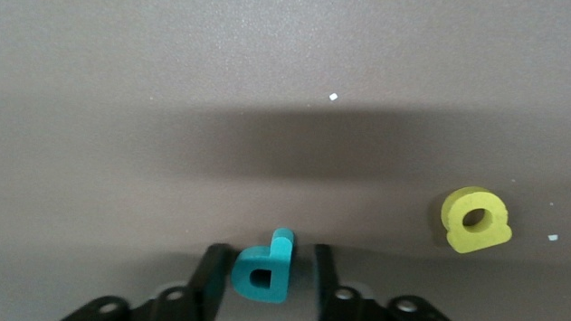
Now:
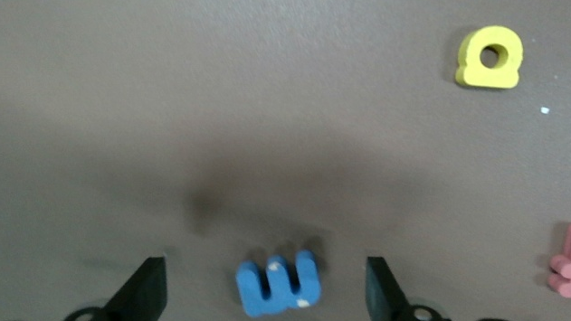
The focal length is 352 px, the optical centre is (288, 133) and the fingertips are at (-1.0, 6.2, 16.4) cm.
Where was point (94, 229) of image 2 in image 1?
out of view
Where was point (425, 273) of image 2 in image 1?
out of view
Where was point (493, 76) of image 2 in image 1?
[484, 237]
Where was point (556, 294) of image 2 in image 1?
out of view
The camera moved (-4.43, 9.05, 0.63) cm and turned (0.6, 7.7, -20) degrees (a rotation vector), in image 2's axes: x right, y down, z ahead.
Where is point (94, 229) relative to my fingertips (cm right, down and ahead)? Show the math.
Match in image 1: out of view, so can't triangulate
Depth ≈ 16.2 cm
Right of the camera = (x - centre x) * depth / focal length = (94 - 288) * 16.2 / 352 = -8.9 cm
Down from the camera = (y - centre y) * depth / focal length = (229 - 133) * 16.2 / 352 = 4.4 cm
From the fingertips = (right, down, depth) - fingertips = (-8.9, 4.4, 16.2) - (-1.0, 6.2, 16.4) = (-7.9, -1.8, -0.2) cm
If I closed now, would that point be between the fingertips? no
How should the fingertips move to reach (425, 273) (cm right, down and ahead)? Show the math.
Match in image 1: out of view, so can't triangulate
Depth ≈ 16.7 cm
Right of the camera = (x - centre x) * depth / focal length = (425 - 288) * 16.7 / 352 = 6.5 cm
Down from the camera = (y - centre y) * depth / focal length = (273 - 133) * 16.7 / 352 = 6.6 cm
From the fingertips = (right, down, depth) - fingertips = (6.5, 6.6, 16.7) - (-1.0, 6.2, 16.4) = (7.5, 0.4, 0.3) cm
If I closed now, would that point be between the fingertips? no
